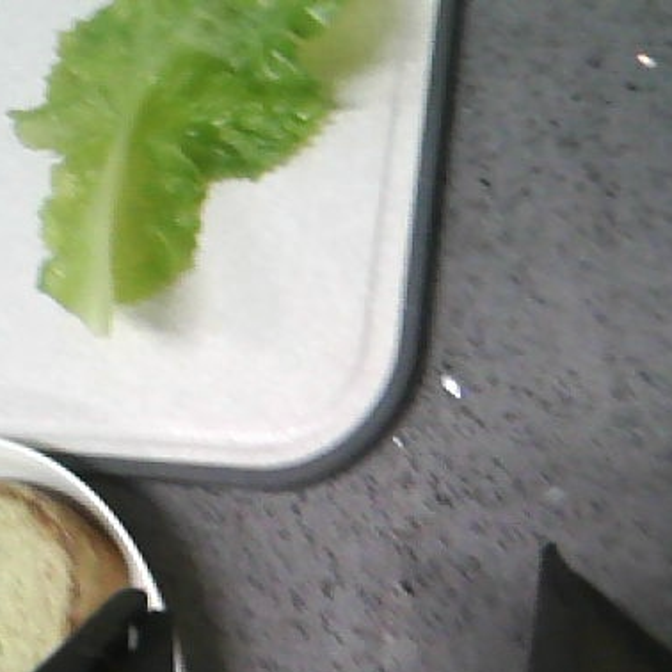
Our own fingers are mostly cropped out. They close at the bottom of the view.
alignment move for the lettuce at x=176, y=96?
54 mm left, then 65 mm up

distance from camera to the lettuce at x=176, y=96?
282 mm

